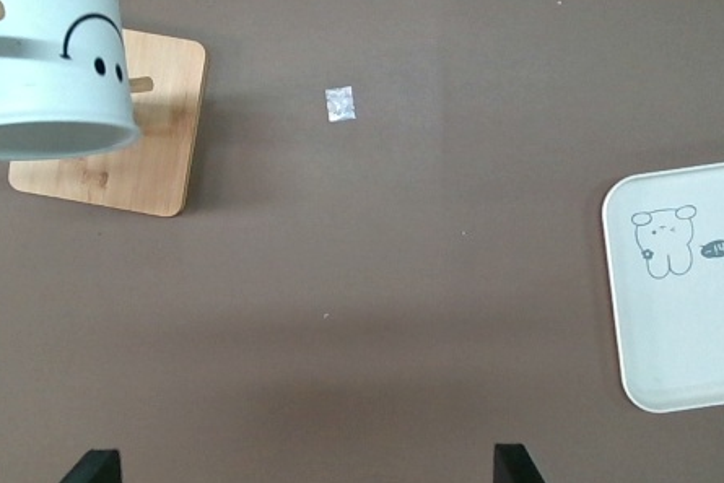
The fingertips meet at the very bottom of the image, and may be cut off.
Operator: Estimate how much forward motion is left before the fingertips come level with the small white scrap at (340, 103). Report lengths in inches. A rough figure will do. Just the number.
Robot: 17
